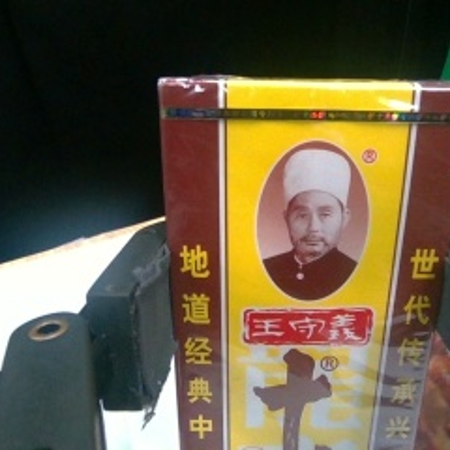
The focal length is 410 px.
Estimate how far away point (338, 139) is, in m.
0.077
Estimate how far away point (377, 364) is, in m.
0.090
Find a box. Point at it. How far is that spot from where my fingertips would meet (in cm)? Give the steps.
Where the fingertips would meet: pixel (297, 248), depth ≈ 11.2 cm
Box: pixel (310, 272), depth ≈ 8.4 cm
Forward = object depth − fingertip depth = 8.4 − 11.2 = -2.8 cm
Right of the fingertips ≈ 0.0 cm
Down from the fingertips ≈ 0.3 cm
Straight-line distance = √(forward² + right² + down²) = √((-2.8)² + 0.0² + 0.3²) = 2.8 cm
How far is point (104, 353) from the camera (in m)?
0.068
